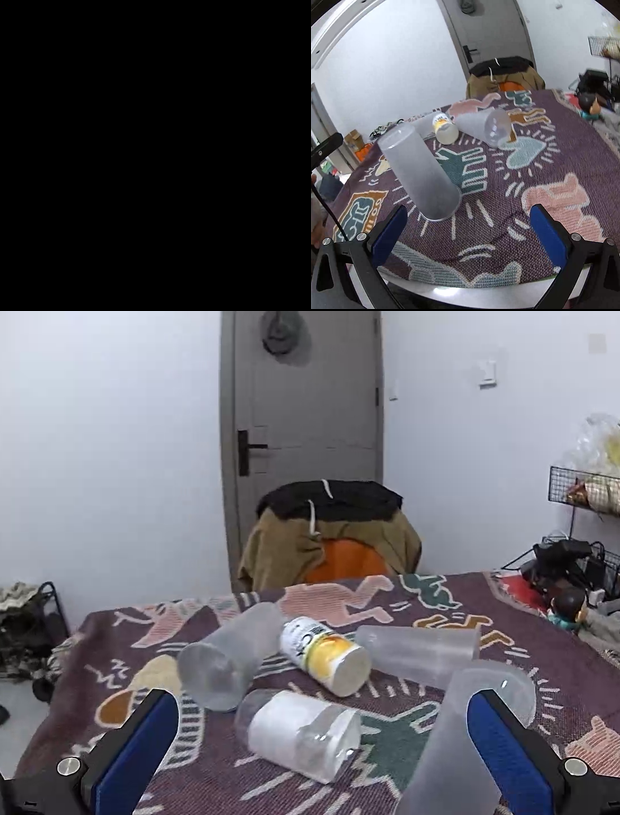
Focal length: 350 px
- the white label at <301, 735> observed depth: 25.3 cm.
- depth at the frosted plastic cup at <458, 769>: 15.9 cm.
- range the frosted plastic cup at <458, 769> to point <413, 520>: 161.0 cm.
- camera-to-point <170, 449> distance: 156.8 cm.
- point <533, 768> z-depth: 6.1 cm.
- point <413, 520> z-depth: 167.4 cm.
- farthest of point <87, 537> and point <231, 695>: Point <87, 537>.
